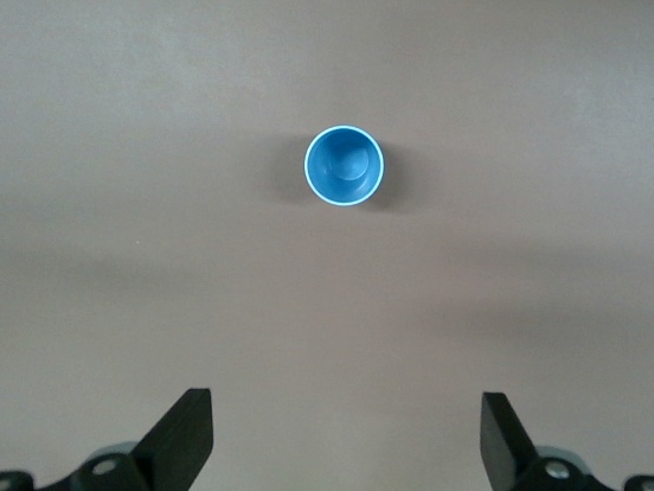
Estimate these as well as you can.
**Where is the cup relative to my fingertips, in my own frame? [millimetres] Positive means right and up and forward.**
(-28, +105, +401)

